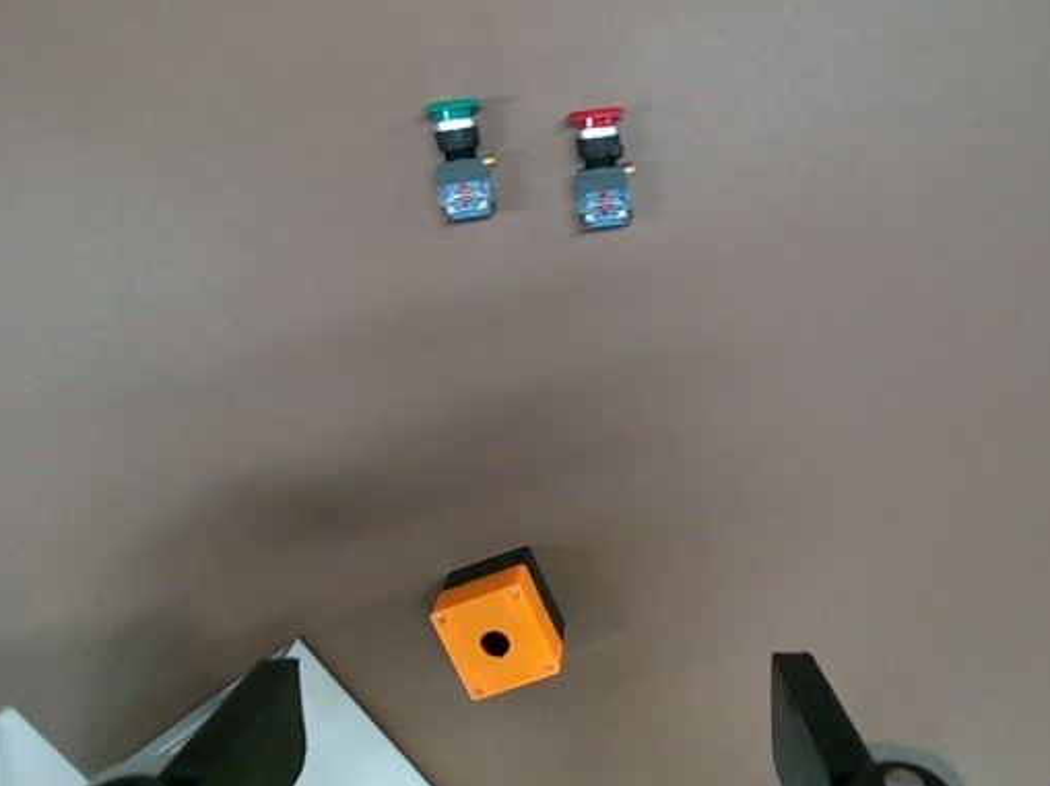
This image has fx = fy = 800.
1. How wide do my fingers need to spread to hold the orange box at (496,617)?
(A) 3.4 inches (B) 9.1 inches (C) 15.0 inches (D) 5.5 inches
(A) 3.4 inches
2. How far is the orange box at (496,617) from me, looking through this camera?
(A) 22.9 inches (B) 43.6 inches (C) 12.0 inches
(A) 22.9 inches
